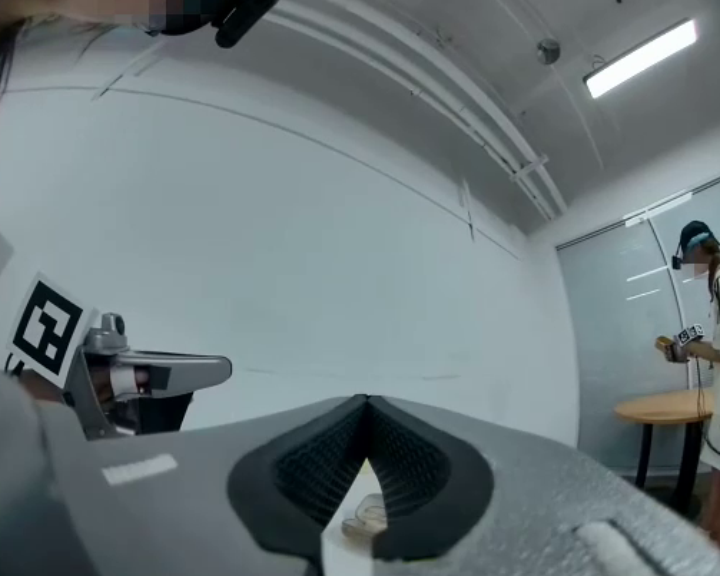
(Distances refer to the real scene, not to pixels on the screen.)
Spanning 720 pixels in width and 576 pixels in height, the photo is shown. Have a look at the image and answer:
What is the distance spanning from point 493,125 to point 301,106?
1357 mm

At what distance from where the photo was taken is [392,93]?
161.5 cm

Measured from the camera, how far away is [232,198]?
728mm

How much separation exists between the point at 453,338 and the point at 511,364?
2.221 feet

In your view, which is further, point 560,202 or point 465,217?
point 560,202

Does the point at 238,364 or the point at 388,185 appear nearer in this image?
the point at 238,364

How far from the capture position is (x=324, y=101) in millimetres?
1164

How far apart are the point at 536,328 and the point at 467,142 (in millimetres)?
2135

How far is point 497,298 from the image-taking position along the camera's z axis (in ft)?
4.57

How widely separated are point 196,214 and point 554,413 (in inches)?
119.73

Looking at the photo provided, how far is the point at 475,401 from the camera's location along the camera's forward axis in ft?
3.35

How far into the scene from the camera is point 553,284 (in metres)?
1.80

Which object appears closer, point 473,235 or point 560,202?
point 473,235

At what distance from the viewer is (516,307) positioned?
1518mm

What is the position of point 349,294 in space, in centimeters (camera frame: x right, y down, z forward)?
(-4.0, 2.5, 85.4)

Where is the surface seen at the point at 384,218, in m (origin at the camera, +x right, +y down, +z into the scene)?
(0.121, -0.352, 1.063)

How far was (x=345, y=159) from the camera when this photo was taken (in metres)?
1.05

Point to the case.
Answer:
(364,513)
